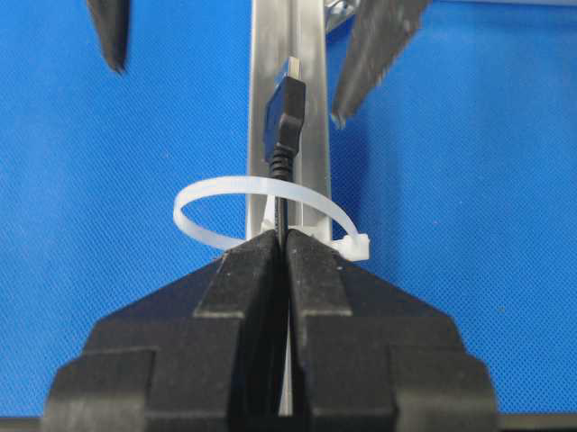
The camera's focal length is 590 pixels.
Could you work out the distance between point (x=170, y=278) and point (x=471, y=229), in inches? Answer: My estimate is 4.6 in.
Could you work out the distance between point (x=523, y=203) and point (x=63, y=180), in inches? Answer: My estimate is 7.2 in.
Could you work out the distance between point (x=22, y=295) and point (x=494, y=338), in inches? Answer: My estimate is 6.7 in.
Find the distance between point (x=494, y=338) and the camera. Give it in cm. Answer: I'd say 21.3 cm.
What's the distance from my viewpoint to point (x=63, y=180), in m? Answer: Estimated at 0.230 m.
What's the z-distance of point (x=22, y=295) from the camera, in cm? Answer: The depth is 21.0 cm.
